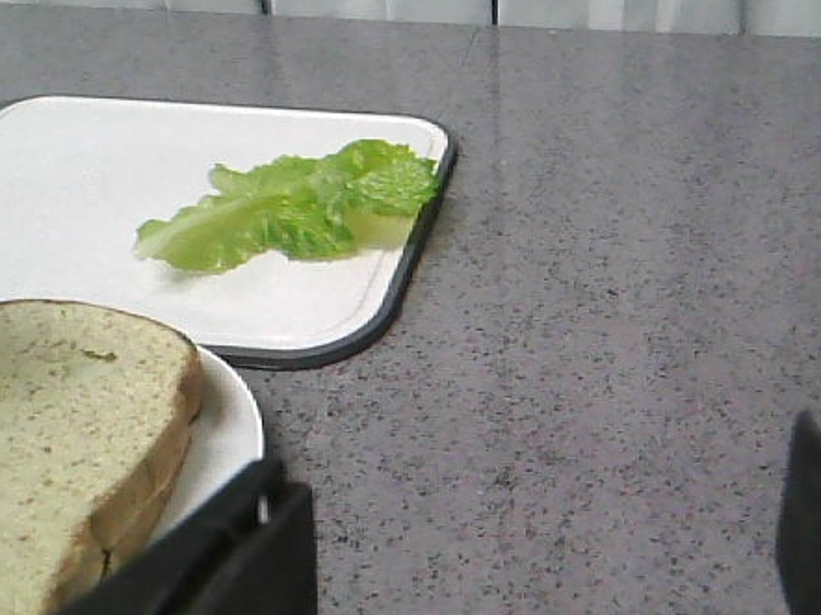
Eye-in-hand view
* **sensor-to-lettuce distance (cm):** 48.0
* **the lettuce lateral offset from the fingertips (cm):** left 11.8
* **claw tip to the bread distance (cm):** 28.4
